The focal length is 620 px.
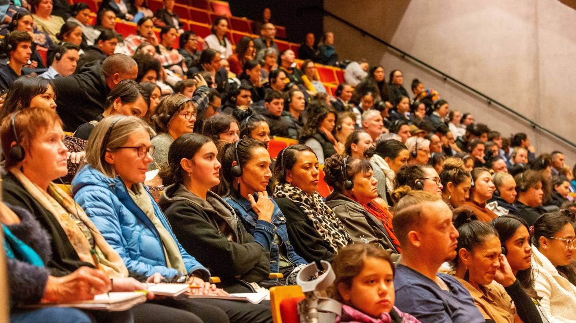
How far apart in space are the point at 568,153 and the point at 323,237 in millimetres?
6485

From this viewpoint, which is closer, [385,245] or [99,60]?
[385,245]

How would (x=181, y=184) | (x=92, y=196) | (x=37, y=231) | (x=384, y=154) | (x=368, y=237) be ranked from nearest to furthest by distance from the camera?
(x=37, y=231), (x=92, y=196), (x=181, y=184), (x=368, y=237), (x=384, y=154)

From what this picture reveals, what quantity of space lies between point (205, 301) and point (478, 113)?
7.60m

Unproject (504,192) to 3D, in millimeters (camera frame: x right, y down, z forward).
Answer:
(1615, 232, 4652)

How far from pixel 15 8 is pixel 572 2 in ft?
22.5

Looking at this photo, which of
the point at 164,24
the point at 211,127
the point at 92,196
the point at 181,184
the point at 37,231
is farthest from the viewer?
the point at 164,24

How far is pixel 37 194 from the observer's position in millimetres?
1646

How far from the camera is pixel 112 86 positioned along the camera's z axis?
3617mm

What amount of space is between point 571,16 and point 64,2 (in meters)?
6.34

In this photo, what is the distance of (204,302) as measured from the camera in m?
1.96

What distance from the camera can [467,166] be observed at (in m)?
5.18

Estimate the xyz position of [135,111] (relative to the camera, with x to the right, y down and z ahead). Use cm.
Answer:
(-76, -25, 310)

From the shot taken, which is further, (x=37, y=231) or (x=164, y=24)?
(x=164, y=24)

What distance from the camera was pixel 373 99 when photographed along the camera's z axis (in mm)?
7316

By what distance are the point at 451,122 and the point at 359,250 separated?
6713 millimetres

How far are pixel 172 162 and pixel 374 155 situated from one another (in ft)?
6.45

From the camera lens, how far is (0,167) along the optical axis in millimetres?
1586

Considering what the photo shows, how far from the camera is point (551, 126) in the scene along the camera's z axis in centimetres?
836

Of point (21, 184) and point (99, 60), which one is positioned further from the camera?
point (99, 60)

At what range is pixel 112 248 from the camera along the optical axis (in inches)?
74.2

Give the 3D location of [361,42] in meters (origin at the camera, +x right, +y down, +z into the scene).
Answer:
(1.21, -1.96, 10.23)

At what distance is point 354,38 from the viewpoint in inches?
405
